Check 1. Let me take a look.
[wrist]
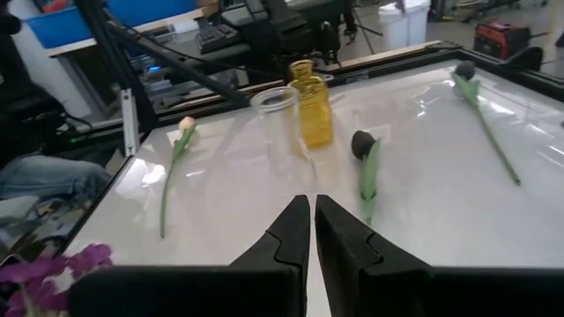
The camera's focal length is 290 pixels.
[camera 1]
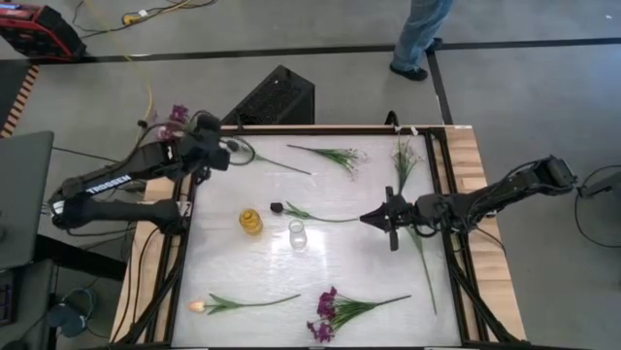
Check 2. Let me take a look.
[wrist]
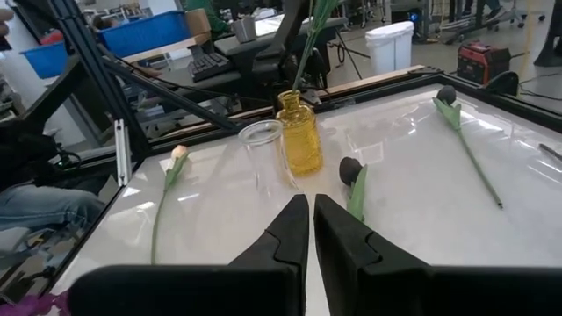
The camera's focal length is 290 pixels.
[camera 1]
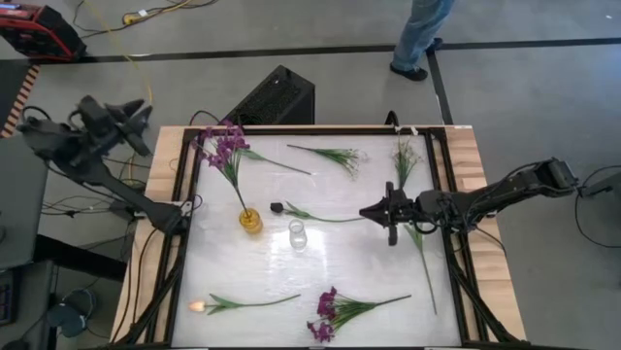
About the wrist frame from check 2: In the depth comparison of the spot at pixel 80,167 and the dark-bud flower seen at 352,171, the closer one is the dark-bud flower seen at 352,171.
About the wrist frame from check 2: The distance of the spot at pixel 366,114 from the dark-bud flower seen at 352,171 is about 0.259 m.
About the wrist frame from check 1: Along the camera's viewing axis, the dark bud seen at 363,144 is 0.383 m out.
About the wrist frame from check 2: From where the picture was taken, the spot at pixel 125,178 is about 0.592 m away.
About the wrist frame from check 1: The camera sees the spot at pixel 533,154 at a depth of 0.341 m.
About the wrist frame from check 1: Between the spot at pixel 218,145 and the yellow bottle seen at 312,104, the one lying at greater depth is the spot at pixel 218,145.
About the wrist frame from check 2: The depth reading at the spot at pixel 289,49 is 0.659 m.
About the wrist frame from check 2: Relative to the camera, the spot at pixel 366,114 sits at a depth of 0.608 m.
